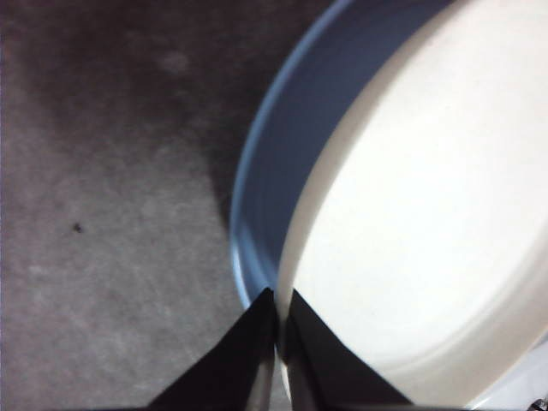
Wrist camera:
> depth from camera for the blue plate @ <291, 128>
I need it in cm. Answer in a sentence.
Looking through the camera, the blue plate @ <291, 128> is about 16.4 cm away.
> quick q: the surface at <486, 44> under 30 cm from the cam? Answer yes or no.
Yes.
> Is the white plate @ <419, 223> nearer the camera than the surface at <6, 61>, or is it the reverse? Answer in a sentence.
Out of the white plate @ <419, 223> and the surface at <6, 61>, closest to the camera is the surface at <6, 61>.
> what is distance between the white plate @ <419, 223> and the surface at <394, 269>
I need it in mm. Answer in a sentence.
The direct distance between the white plate @ <419, 223> and the surface at <394, 269> works out to 23 mm.
